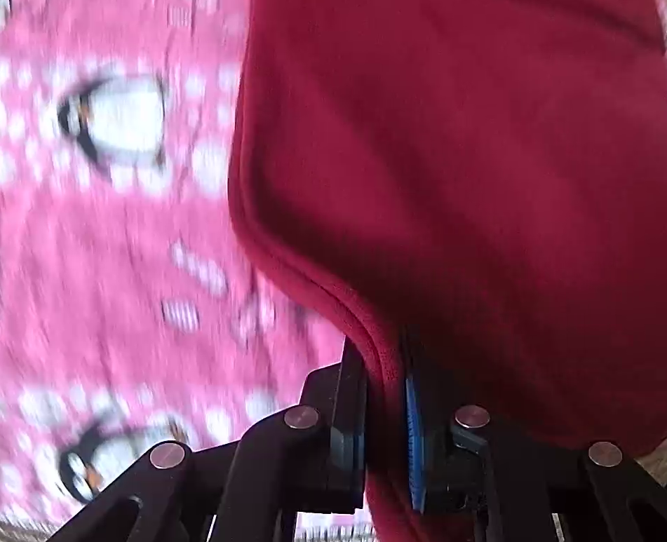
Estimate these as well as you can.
1. If you measured straight from pixel [637, 224] to pixel [482, 356] with a ruler, what would you get (mm)?
149 mm
2. Pixel [482, 356] closer than pixel [636, 88]?
yep
3. Let me know the depth of pixel [270, 254]. Report lengths in mm.
161 mm
4. Which is the more faraway one, pixel [637, 224] or pixel [336, 125]?
pixel [637, 224]
5. distance from camera to pixel [36, 272] (mm)?
141 mm
6. what depth is pixel [496, 149] at
Report lengths in mm.
199 mm
